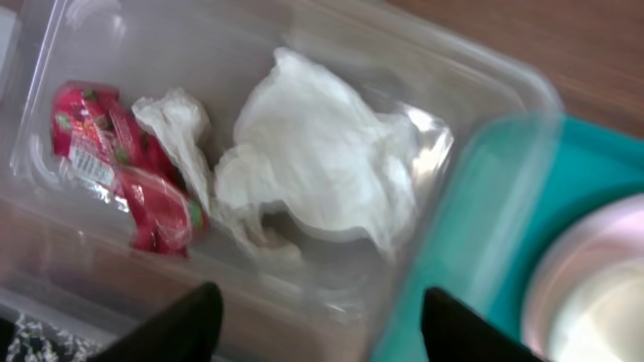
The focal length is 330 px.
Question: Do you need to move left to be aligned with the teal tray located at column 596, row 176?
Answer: no

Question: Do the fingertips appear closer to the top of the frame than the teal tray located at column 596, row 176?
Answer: no

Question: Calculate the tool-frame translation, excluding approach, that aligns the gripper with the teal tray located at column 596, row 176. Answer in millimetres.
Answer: 188 millimetres right, 22 millimetres down

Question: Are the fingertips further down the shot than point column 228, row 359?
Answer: no

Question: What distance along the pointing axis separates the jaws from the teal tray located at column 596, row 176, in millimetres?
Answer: about 131 millimetres

